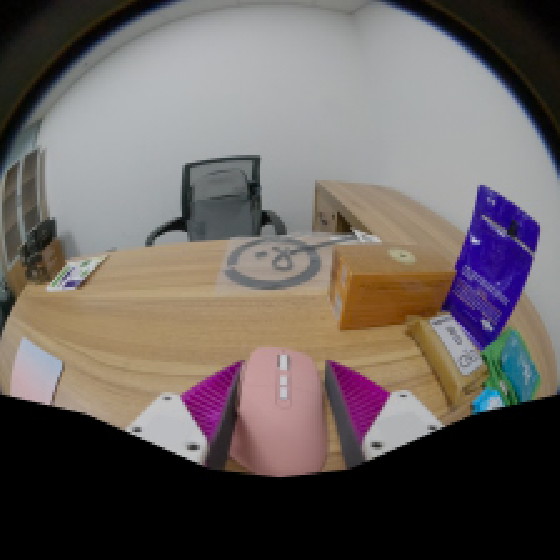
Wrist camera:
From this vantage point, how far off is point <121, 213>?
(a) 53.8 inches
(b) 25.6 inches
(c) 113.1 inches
a
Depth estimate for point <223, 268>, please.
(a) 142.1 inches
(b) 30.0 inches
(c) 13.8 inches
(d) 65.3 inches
c
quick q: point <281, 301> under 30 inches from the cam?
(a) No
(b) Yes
b
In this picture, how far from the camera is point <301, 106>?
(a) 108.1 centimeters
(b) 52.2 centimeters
a
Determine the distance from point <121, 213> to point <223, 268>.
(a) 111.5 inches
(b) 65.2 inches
b
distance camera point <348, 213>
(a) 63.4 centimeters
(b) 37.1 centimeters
a
